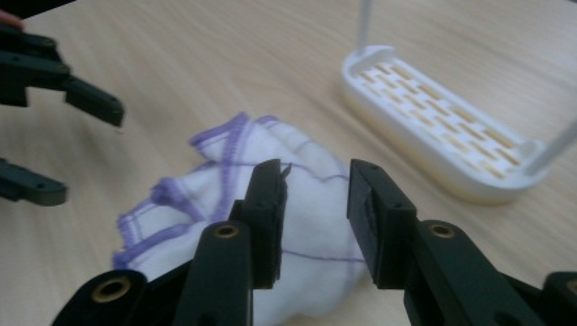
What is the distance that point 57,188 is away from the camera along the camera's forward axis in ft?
0.543

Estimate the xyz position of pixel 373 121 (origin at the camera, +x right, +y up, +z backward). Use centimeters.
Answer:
(6.9, 3.3, -23.8)

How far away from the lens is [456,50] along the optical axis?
293 mm

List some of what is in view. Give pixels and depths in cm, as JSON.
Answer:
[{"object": "white rack", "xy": [436, 122], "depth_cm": 22.8}]

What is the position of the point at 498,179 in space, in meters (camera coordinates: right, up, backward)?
(0.132, -0.011, -0.183)

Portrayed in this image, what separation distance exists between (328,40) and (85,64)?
26.3cm

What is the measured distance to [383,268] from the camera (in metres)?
0.075

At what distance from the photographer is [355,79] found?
0.258 m

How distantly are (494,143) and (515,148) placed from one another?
0.043 ft

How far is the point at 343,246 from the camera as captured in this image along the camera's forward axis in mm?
167

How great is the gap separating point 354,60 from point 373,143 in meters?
0.076

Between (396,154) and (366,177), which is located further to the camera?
(396,154)

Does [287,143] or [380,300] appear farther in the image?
[287,143]

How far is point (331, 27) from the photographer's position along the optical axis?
32.7cm

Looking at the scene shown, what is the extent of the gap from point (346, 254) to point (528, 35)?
1.015 ft

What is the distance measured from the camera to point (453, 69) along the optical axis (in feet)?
0.911

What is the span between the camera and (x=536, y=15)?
1.044ft

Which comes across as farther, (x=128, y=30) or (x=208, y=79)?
(x=128, y=30)
